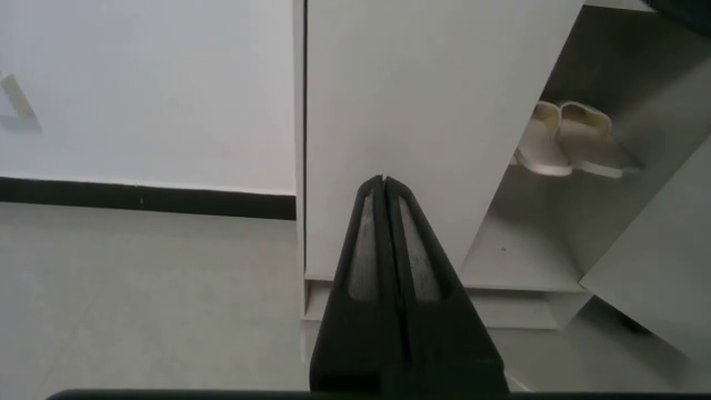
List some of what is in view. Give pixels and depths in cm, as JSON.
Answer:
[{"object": "closed door", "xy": [422, 100], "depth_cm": 37.3}, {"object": "shelf", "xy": [522, 190], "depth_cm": 78.3}]

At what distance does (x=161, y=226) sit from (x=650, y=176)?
2.938 ft

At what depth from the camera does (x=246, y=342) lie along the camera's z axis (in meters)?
0.647

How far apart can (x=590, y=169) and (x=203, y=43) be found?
0.620 meters

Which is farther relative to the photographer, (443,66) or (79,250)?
(79,250)

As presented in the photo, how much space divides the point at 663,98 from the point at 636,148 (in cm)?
7.6

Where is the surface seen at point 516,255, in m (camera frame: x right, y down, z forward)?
(0.296, 0.093, 0.668)

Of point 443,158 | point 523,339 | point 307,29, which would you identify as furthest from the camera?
point 523,339

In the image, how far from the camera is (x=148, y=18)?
0.579 m

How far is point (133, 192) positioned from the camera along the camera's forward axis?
31.42 inches

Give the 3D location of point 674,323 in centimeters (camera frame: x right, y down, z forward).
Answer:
(48.0, 17.9, 54.6)

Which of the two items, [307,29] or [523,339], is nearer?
[307,29]

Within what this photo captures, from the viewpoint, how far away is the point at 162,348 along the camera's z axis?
2.065 ft

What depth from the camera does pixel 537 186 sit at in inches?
30.94

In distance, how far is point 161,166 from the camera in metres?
0.764

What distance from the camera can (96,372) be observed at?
0.595 meters

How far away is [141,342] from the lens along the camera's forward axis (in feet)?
2.076

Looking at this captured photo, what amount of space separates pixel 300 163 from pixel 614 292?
545mm
